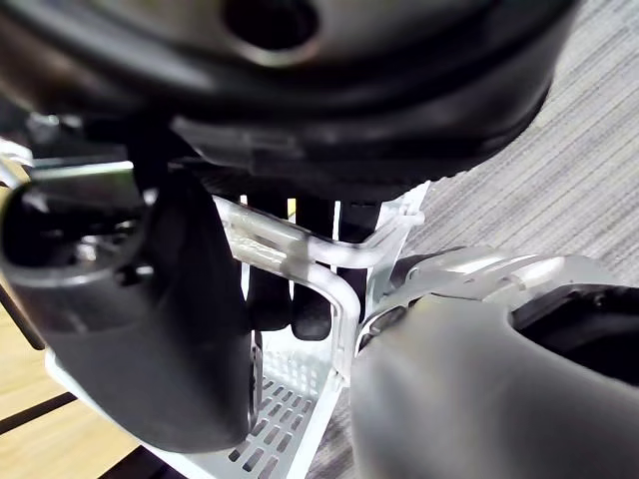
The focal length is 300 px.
> is the spot at pixel [387, 310] behind the basket at [280, 409] depth-wise
no
> How far back is the spot at pixel [605, 55] relative to the spot at pixel [326, 254], as seen by the camera? [mm]
471 millimeters
> Depth of the spot at pixel [356, 20] from the viewer? [mm]
39 millimeters
